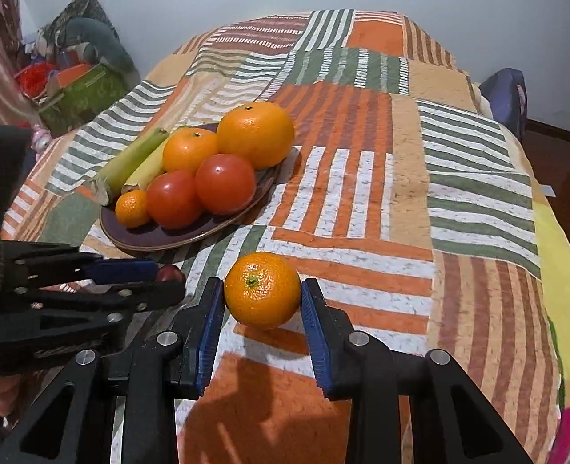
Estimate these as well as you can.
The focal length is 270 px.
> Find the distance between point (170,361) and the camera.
The camera is 2.7 inches from point (170,361).
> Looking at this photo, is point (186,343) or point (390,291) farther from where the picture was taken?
The farther one is point (390,291).
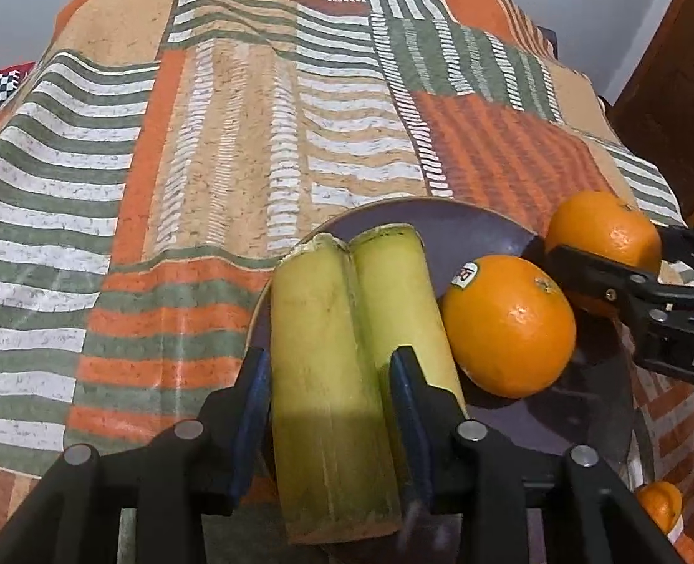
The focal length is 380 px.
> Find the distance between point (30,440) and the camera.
The camera is 4.4 inches from point (30,440).
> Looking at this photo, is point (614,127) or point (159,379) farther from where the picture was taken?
The farther one is point (614,127).
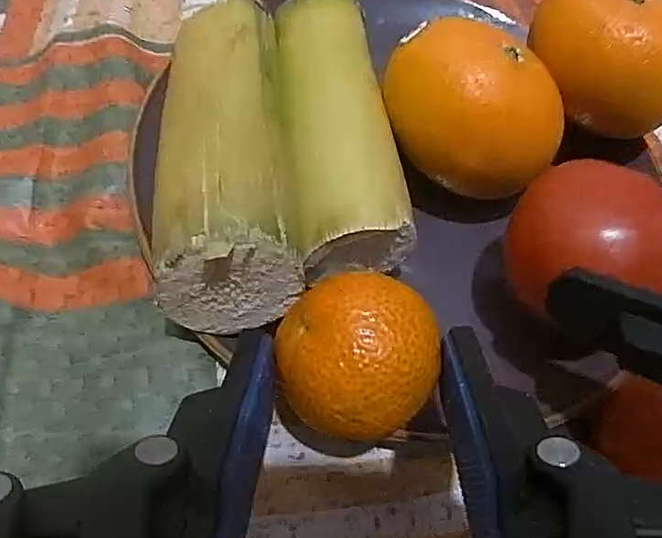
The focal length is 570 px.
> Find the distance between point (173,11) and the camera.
The camera is 8.2 inches from point (173,11).
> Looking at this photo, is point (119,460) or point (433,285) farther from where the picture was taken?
The farther one is point (433,285).
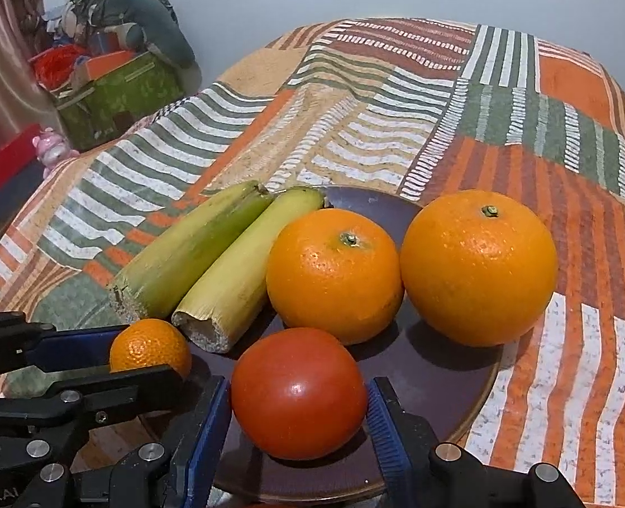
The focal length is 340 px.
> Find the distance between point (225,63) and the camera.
The camera is 53.0 inches from point (225,63).
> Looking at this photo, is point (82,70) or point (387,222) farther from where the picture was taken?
The farther one is point (82,70).
